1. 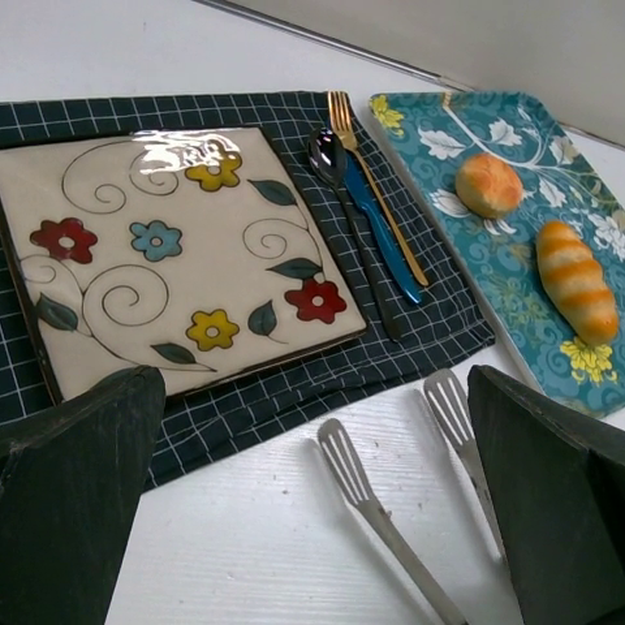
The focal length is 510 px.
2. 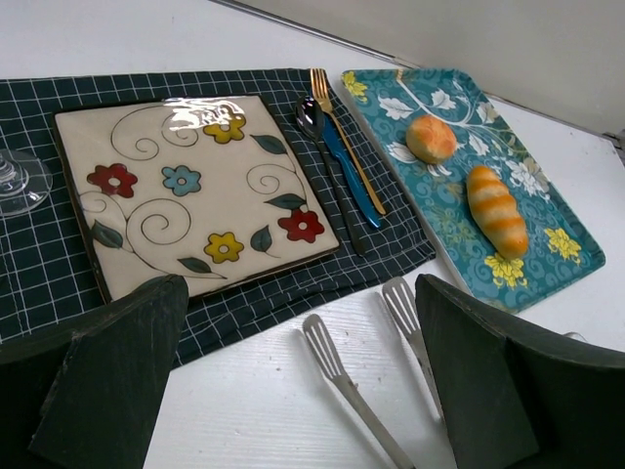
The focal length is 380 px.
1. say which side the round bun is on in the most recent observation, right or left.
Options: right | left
right
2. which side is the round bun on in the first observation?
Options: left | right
right
